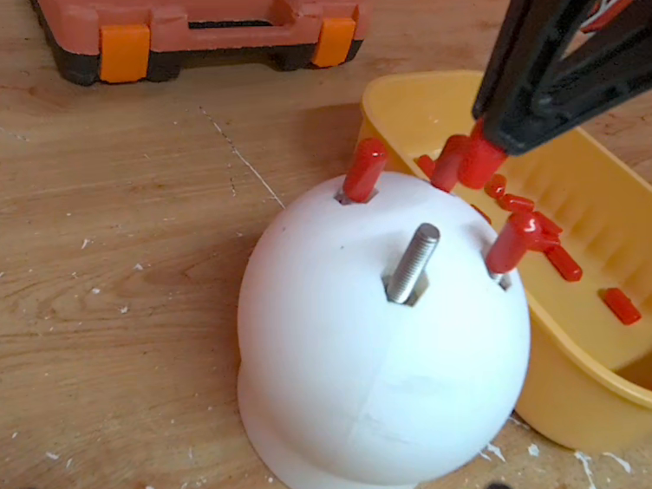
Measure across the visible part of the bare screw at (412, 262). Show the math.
Physical size ≈ 2.7 cm
Edge pixels: (391, 301), (433, 226)
Size in pixels = √((433 - 391)² + (301 - 226)²) = 86 px
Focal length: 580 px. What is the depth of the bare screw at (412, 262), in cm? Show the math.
Depth = focal length · physical size / size in pixels = 580 · 2.7 / 86 = 18.2 cm
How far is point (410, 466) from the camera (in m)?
0.198
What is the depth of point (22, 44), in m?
0.446
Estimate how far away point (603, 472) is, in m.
0.290
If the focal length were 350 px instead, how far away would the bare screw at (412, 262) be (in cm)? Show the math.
Depth = focal length · physical size / size in pixels = 350 · 2.7 / 86 = 11.0 cm
